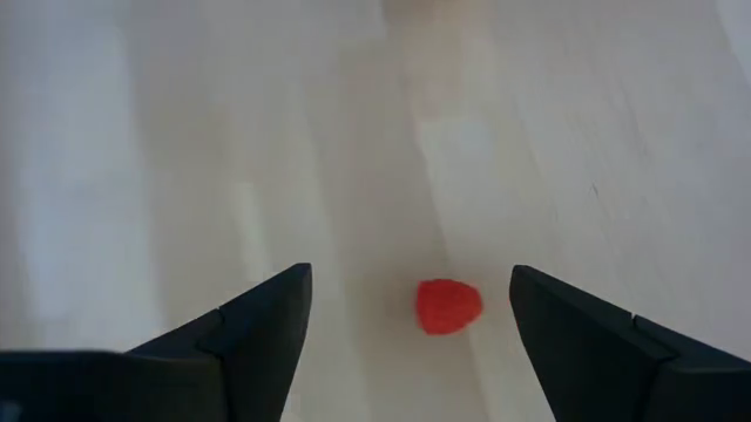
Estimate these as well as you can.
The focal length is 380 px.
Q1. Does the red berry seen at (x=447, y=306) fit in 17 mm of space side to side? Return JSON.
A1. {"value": false}

